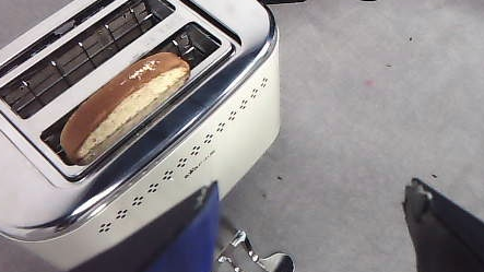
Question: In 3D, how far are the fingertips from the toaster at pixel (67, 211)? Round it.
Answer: ~0.25 meters

